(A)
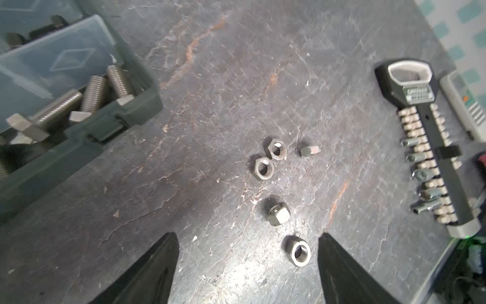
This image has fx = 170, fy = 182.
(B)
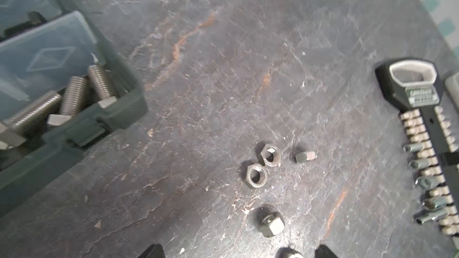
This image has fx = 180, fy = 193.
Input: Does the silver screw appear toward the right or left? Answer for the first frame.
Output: Left.
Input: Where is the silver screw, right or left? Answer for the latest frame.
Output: Left.
